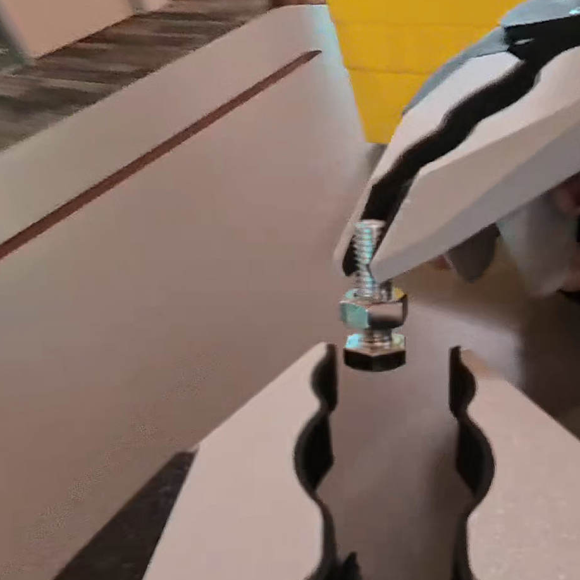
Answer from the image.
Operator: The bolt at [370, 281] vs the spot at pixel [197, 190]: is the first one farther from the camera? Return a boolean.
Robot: false
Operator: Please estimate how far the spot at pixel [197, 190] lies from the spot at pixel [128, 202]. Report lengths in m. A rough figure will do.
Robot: 0.05 m
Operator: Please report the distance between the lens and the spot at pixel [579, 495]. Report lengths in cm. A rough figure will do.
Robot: 7 cm
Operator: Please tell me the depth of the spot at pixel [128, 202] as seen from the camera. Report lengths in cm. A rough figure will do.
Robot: 43 cm
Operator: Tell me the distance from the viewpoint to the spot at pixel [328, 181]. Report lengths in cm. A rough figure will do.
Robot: 38 cm
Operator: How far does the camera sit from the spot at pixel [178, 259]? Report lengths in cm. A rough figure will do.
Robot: 35 cm
